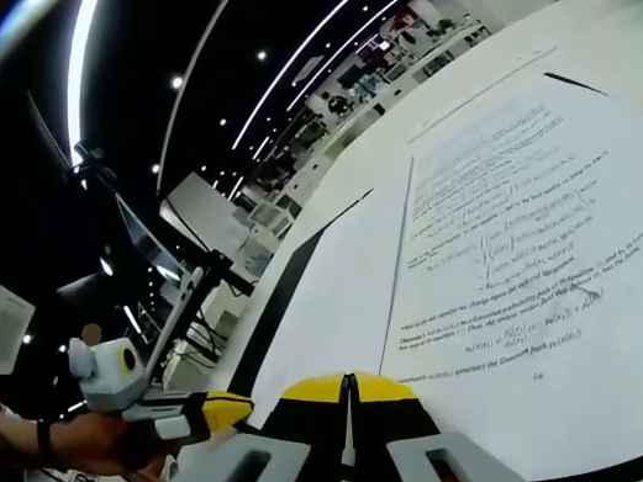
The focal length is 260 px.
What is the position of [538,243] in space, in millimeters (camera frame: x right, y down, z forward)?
(87, -1, 79)

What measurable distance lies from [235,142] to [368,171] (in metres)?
5.69

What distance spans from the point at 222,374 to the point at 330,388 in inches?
14.96

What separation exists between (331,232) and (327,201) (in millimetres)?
198

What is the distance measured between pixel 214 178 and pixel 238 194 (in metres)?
0.72

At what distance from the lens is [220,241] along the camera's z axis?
426.2 cm

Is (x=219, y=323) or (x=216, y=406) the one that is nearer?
(x=216, y=406)

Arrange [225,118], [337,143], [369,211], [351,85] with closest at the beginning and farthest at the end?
[369,211], [337,143], [225,118], [351,85]

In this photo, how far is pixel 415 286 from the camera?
0.13m

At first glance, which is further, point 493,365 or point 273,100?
point 273,100

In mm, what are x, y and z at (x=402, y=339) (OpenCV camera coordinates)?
(39, 47, 114)

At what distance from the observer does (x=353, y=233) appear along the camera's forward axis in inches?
11.09

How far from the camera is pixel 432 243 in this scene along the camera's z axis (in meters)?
0.14

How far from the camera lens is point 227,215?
458.0cm

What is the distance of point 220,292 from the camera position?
193.3cm

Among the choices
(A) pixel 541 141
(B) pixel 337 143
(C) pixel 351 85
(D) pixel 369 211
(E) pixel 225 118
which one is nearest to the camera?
(A) pixel 541 141

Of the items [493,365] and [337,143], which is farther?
[337,143]

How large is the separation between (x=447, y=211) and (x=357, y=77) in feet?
19.84

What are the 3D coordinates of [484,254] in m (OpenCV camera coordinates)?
(0.075, 0.005, 0.103)

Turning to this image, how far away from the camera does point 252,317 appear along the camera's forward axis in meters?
0.45

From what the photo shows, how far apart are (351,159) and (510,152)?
1.996 feet

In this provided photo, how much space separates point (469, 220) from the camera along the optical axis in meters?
0.13

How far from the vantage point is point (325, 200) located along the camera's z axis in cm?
59.4
